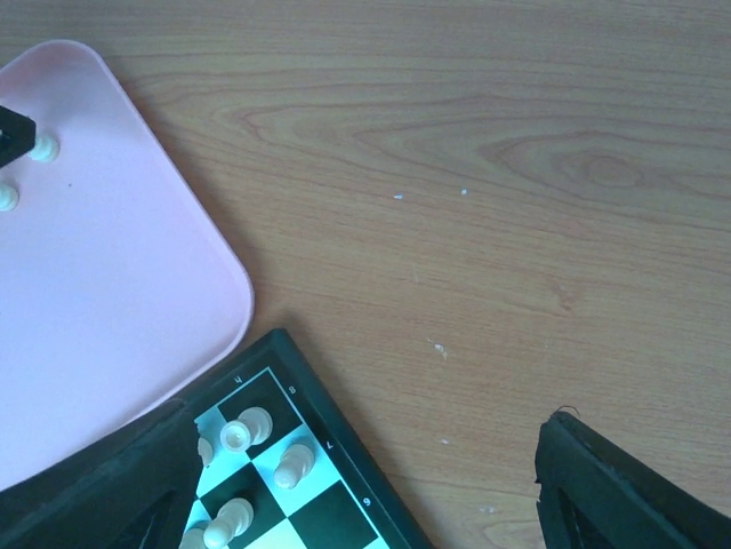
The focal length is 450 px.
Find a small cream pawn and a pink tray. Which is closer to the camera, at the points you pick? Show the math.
Small cream pawn: at (249, 429), depth ≈ 19.2 cm
Pink tray: at (126, 296), depth ≈ 25.0 cm
Depths: 19.2 < 25.0
Answer: small cream pawn
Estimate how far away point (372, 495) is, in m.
0.21
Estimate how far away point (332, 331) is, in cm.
23.9
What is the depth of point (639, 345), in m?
0.22
